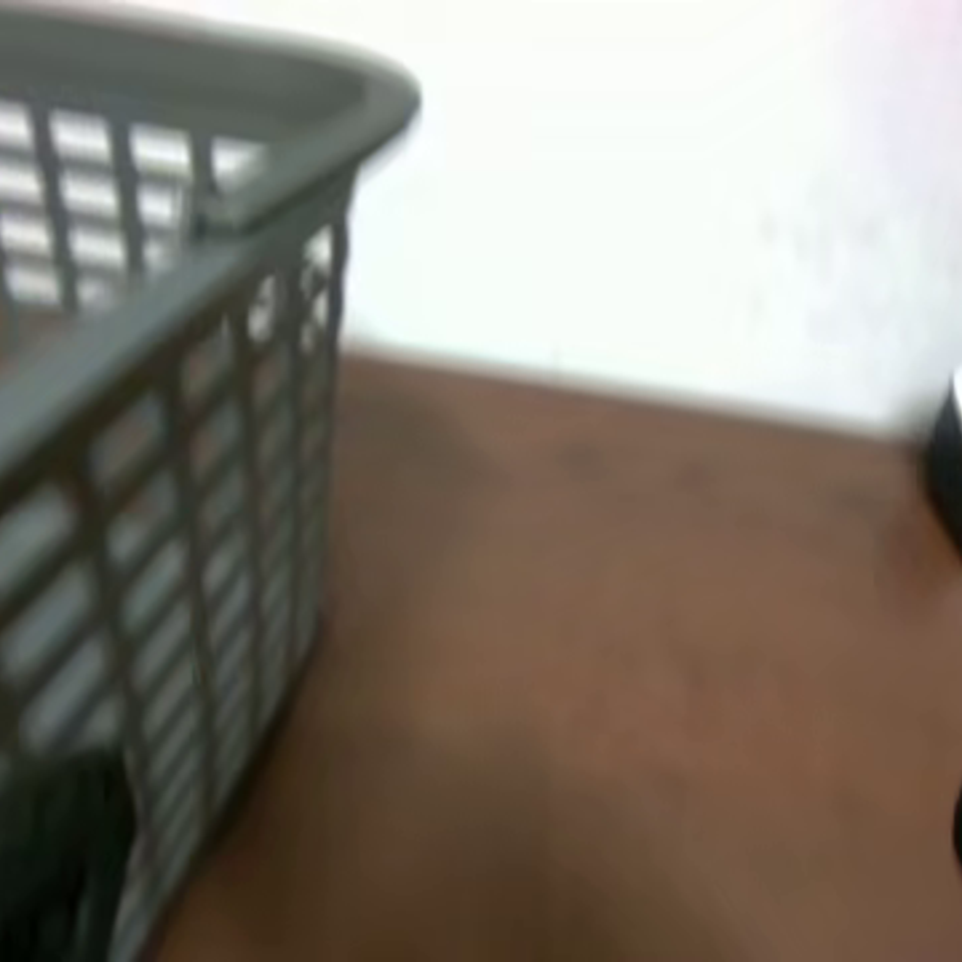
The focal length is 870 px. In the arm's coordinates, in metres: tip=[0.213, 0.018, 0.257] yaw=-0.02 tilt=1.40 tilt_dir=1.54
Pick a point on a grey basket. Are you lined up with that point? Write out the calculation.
Grey basket: pixel (12, 199)
Spot straight below the gripper: below the picture
Error right in the picture ≈ -0.224 m
Error up in the picture ≈ 0.314 m
Picture right, in the arm's axes = (cos(yaw), sin(yaw)) = (cos(-0.02), sin(-0.02)) = (1.000, -0.020)
Picture up, in the arm's axes = (-sin(yaw), cos(yaw)) = (0.020, 1.000)
Move = error right * picture right + error up * picture up = -0.224 * (1.000, -0.020) + 0.314 * (0.020, 1.000) = (-0.218, 0.318) m
Goal = tip + move = (0.213, 0.018) + (-0.218, 0.318) = (-0.005, 0.336) m
Distance to move = sqrt((-0.218)^2 + 0.318^2) = 0.386 m
Lined up (within 0.02 m)? 0.386 >= 0.02, so no
